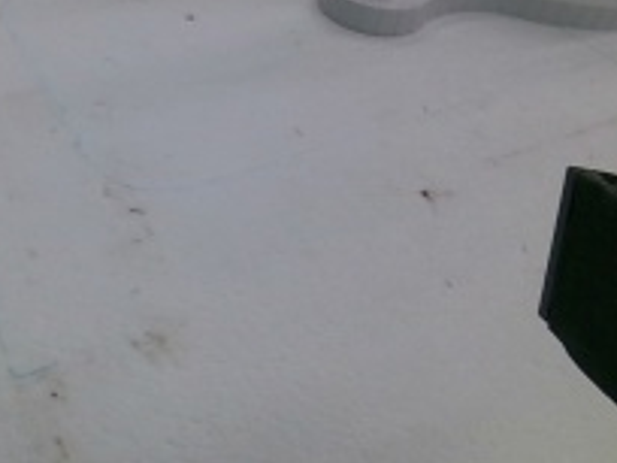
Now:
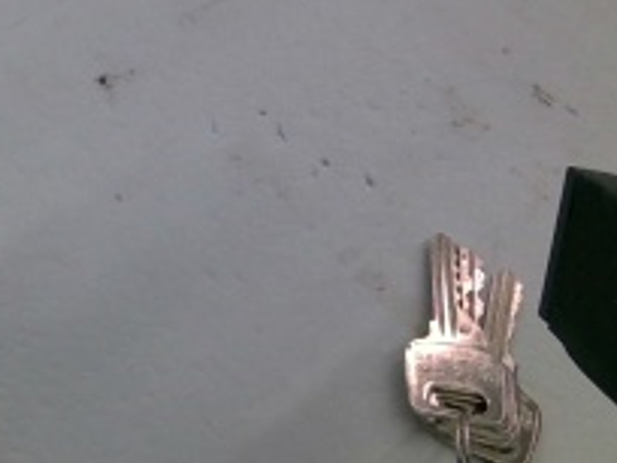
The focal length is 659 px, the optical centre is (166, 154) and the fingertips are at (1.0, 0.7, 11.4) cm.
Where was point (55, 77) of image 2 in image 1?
[385, 183]
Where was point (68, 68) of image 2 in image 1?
[395, 179]
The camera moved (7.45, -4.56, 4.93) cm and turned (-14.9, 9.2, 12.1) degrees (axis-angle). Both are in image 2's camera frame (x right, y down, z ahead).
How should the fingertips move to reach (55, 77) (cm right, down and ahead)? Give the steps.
Match in image 1: (385, 183)
Lens distortion: small
Corrected for the turn = (385, 183) rotated by (14.9, -9.2, -12.1) degrees = (261, -23)
Parallax in x = 261 - 55 = 206 px
Pixels from centre = 261 - 166 = 95 px
Depth = (focal length * move right - pixels from centre * move ahead) / parallax = (659 * 7.45 - 95 * 4.93) / 206 = (4909.55 - 468.35) / 206 = 4441.2 / 206 = 21.6 cm
Right of the camera = (x - centre x) * depth / focal length = (55 - 166) * 21.6 / 659 = -3.6 cm
Down from the camera = (y - centre y) * depth / focal length = (77 - 154) * 21.6 / 659 = -2.5 cm
Offset = (right, down, depth) - fingertips = (-3.6, -2.5, 21.6) - (1.0, 0.7, 11.4) = (-4.6, -3.2, 10.2) cm
Is that point where the fingertips would close? no
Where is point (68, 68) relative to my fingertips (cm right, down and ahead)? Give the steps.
Match in image 1: (395, 179)
Lens distortion: small
Corrected for the turn = (395, 179) rotated by (14.9, -9.2, -12.1) degrees = (269, -29)
Parallax in x = 269 - 68 = 201 px
Pixels from centre = 269 - 166 = 103 px
Depth = (focal length * move right - pixels from centre * move ahead) / parallax = (659 * 7.45 - 103 * 4.93) / 201 = (4909.55 - 507.79) / 201 = 4401.76 / 201 = 21.9 cm
Right of the camera = (x - centre x) * depth / focal length = (68 - 166) * 21.9 / 659 = -3.3 cm
Down from the camera = (y - centre y) * depth / focal length = (68 - 154) * 21.9 / 659 = -2.9 cm
Offset = (right, down, depth) - fingertips = (-3.3, -2.9, 21.9) - (1.0, 0.7, 11.4) = (-4.3, -3.6, 10.5) cm
Is that point where the fingertips would close? no
